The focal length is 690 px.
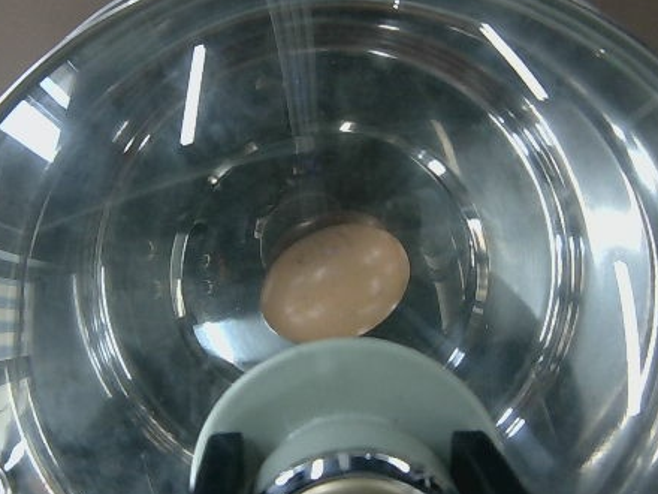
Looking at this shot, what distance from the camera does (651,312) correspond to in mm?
213

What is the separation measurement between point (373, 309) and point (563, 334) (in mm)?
71

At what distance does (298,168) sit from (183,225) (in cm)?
5.0

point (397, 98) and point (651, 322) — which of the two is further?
point (397, 98)

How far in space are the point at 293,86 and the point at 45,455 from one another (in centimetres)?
14.7

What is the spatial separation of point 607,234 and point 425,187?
76 millimetres

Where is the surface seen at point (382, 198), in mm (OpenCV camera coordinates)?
(21, -20, 281)

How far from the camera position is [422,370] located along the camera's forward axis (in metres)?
0.158

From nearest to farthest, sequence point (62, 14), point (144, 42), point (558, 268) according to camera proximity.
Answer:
1. point (144, 42)
2. point (558, 268)
3. point (62, 14)

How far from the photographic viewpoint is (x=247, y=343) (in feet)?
0.948

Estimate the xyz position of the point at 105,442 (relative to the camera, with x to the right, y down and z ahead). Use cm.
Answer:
(-7.9, 6.9, 24.4)

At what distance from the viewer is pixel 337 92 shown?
0.818 feet

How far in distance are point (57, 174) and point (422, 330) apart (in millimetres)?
160

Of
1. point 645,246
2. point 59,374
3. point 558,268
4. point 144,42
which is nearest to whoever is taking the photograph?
point 144,42

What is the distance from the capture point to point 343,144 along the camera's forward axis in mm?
269

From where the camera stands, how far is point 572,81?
18.7 cm

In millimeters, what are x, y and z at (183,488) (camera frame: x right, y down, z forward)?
(-55, 90, 262)

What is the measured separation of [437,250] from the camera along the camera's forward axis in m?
0.287

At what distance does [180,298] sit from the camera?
0.277 metres

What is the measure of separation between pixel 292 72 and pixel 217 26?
0.175 feet

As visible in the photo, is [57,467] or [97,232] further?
[97,232]

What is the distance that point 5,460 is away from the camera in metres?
0.205

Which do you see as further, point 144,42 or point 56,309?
point 56,309
